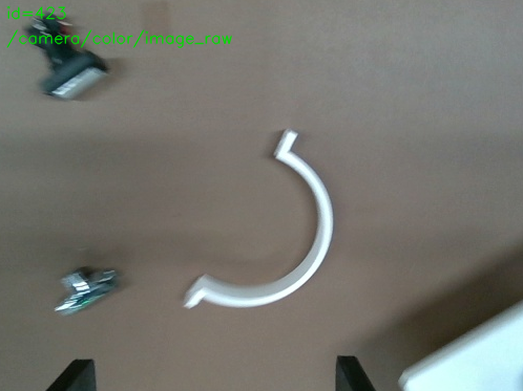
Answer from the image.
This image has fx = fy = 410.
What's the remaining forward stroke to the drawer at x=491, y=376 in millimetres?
approximately 195 mm
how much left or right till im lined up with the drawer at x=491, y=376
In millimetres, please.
right 236 mm
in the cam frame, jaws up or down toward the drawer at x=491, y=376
down
